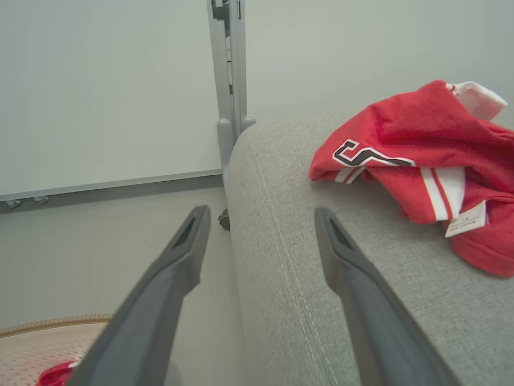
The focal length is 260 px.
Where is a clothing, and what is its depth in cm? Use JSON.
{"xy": [452, 162], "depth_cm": 19.0}
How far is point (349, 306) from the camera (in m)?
0.075
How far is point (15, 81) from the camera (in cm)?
56.7
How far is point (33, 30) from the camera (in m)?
0.519
